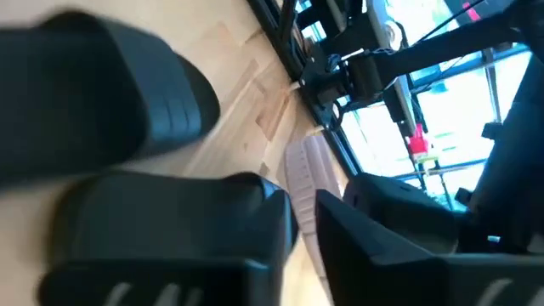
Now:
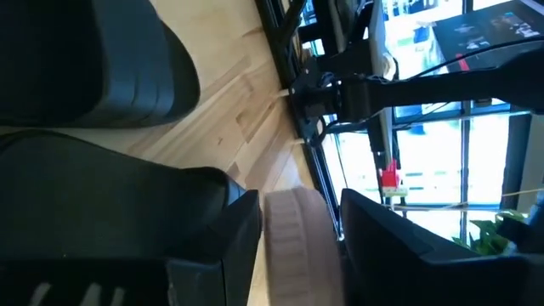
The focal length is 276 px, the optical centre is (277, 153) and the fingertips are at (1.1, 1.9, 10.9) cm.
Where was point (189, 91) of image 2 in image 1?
[211, 108]
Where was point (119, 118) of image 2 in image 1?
[163, 147]
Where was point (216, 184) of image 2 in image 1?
[251, 185]
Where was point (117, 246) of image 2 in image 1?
[184, 253]
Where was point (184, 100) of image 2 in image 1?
[209, 117]
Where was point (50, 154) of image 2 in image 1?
[120, 189]
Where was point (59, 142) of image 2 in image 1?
[124, 178]
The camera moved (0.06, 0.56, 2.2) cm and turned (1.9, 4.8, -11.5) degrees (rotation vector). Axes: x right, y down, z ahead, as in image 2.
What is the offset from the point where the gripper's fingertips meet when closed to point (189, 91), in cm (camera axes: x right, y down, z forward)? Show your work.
Same point in image 1: (211, 108)
Lens distortion: small
With the camera's turn undone = (211, 108) rotated by (-1.9, -4.8, 11.5) degrees = (196, 102)
Parallax in y = 102 − 91 = 11 px
Pixels from centre = 102 − 153 = -51 px
Depth = (focal length × move down − pixels from centre × move ahead) ÷ parallax = (276 × 0.56 − (-51) × 2.2) ÷ 11 = (154.56 − (-112.2)) ÷ 11 = 266.76 ÷ 11 = 24.3 cm
Right of the camera = (x − centre x) × depth ÷ focal length = (189 − 277) × 24.3 ÷ 276 = -7.7 cm
Down from the camera = (y − centre y) × depth ÷ focal length = (91 − 153) × 24.3 ÷ 276 = -5.5 cm
From the fingertips = (right, down, depth) − fingertips = (-7.7, -5.5, 24.3) − (1.1, 1.9, 10.9) = (-8.8, -7.4, 13.4) cm
Would closing now pinch that exact spot? no
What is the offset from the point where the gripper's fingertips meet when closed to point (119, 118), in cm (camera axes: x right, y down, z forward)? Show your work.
Same point in image 1: (163, 147)
Lens distortion: small, but the parallax is too slight for a reliable depth
Estimated depth ≈ 16.6 cm
Right of the camera = (x − centre x) × depth ÷ focal length = (119 − 277) × 16.6 ÷ 276 = -9.5 cm
Down from the camera = (y − centre y) × depth ÷ focal length = (118 − 153) × 16.6 ÷ 276 = -2.1 cm
From the fingertips = (right, down, depth) − fingertips = (-9.5, -2.1, 16.6) − (1.1, 1.9, 10.9) = (-10.6, -4.0, 5.7) cm
Would closing now pinch that exact spot? no
